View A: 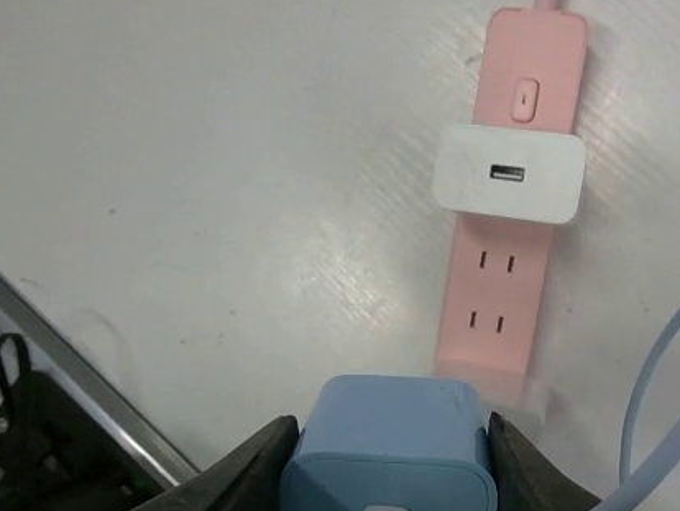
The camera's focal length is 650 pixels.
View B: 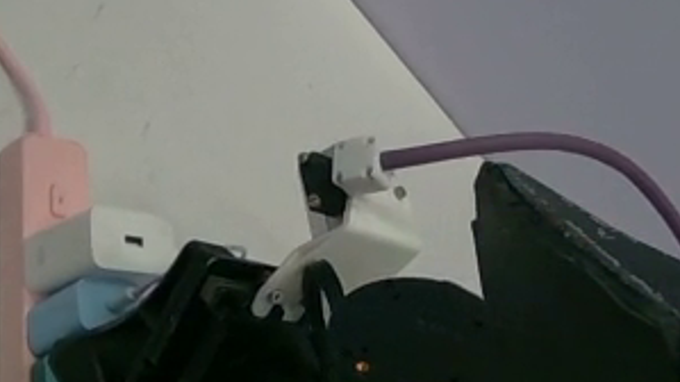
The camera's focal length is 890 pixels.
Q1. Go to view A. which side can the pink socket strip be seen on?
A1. right

